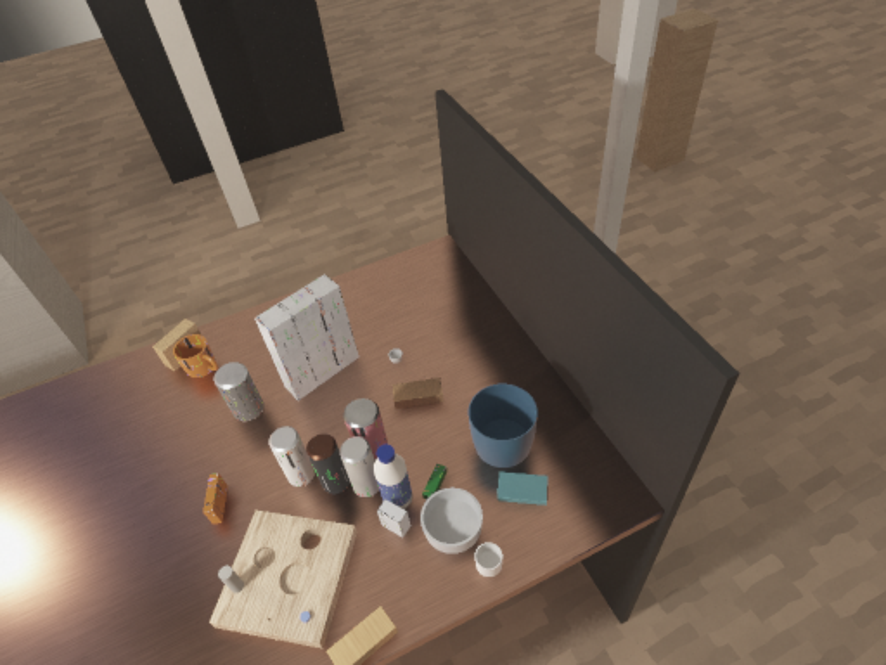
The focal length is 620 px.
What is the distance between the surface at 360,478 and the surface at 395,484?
0.074 meters
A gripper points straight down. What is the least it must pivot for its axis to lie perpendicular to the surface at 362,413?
1 degree
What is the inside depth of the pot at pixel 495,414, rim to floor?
0.105 meters
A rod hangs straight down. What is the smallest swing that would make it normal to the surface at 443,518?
0 degrees
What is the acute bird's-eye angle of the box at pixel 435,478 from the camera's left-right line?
66 degrees
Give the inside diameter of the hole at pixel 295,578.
0.054 meters
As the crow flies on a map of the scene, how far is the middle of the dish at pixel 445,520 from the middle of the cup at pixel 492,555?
0.093 meters
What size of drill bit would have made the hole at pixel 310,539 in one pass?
0.037 meters
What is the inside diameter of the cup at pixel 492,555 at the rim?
0.042 meters
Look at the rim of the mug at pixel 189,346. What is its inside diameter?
0.065 meters
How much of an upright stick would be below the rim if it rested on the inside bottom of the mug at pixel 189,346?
0.063 meters
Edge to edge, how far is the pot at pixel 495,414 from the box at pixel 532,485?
0.014 meters
